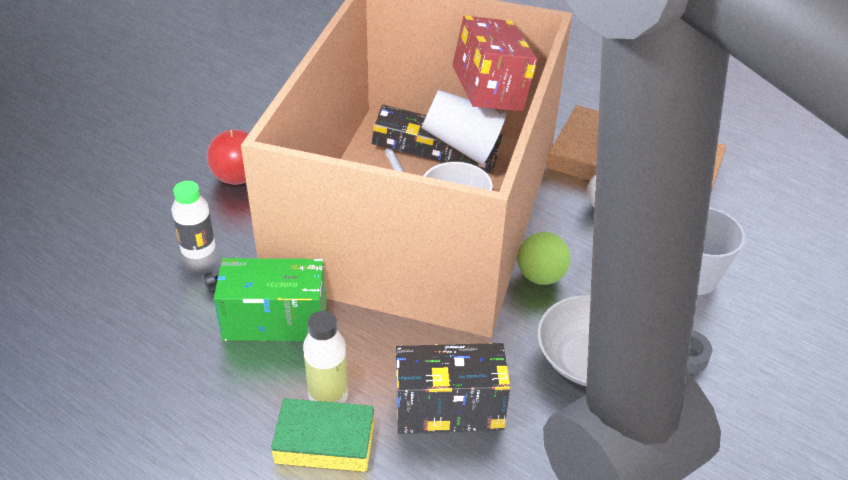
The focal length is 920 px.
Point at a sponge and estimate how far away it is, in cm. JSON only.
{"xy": [323, 434], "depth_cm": 96.6}
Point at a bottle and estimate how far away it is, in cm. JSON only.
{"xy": [325, 359], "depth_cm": 96.3}
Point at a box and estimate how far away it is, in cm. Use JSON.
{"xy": [493, 63], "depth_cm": 114.0}
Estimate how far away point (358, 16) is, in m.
1.280
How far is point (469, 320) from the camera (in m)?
1.096
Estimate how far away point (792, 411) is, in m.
1.037
